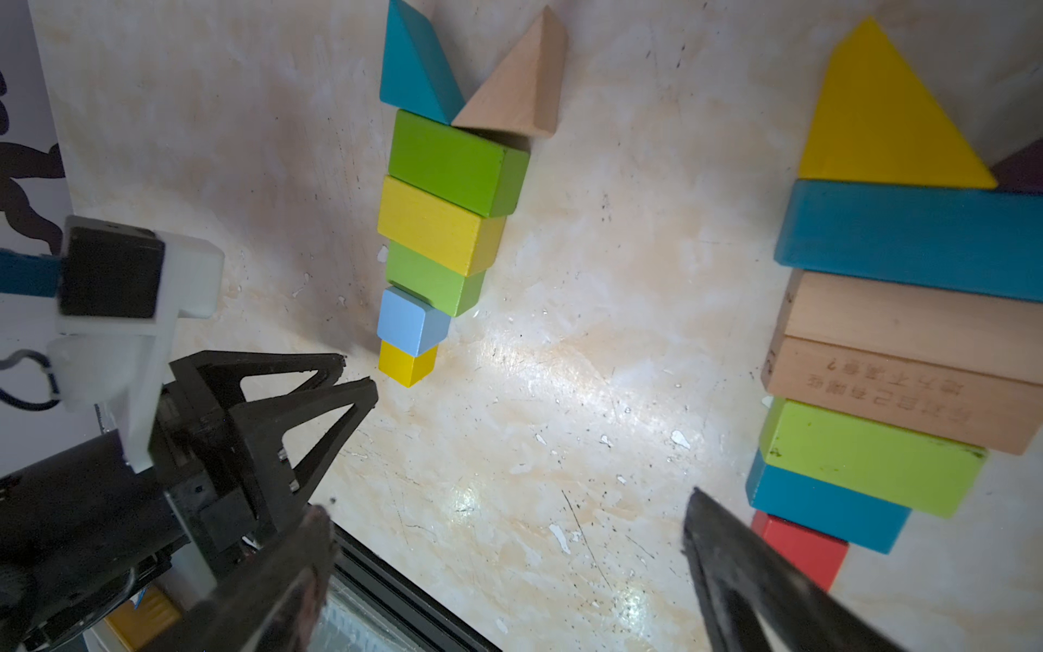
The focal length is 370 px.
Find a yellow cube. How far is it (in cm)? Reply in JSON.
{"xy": [407, 368], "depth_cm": 21.8}
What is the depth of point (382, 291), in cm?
24.7
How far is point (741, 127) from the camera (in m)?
0.146
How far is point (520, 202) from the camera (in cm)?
19.1
